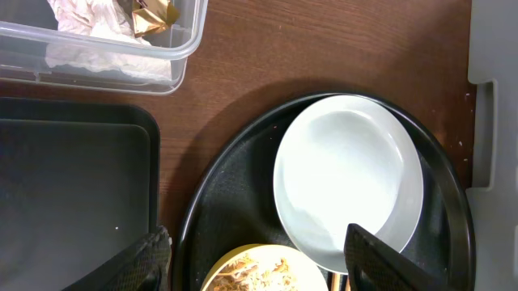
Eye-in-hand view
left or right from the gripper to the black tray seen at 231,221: Left
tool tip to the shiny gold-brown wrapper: 0.22 m
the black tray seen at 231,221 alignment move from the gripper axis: Left by 0.03 m, down by 0.11 m
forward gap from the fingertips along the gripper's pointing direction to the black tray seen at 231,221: 0.13 m
